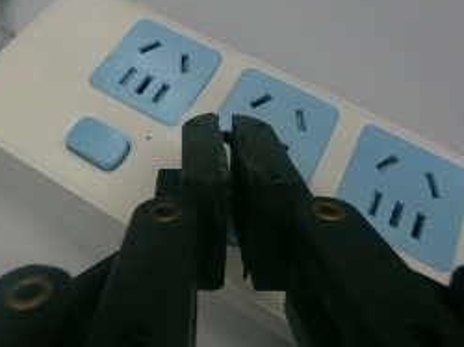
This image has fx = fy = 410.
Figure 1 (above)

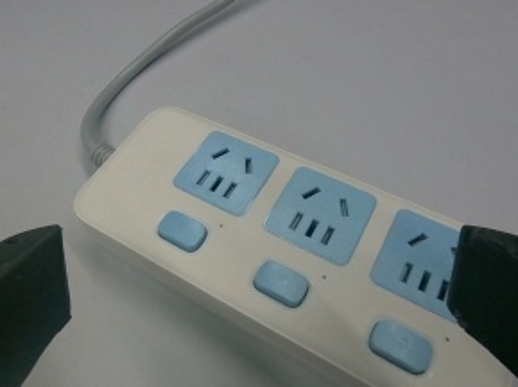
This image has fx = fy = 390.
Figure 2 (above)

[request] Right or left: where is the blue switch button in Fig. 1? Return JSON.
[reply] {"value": "left"}
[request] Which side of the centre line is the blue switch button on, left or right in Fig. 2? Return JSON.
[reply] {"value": "right"}
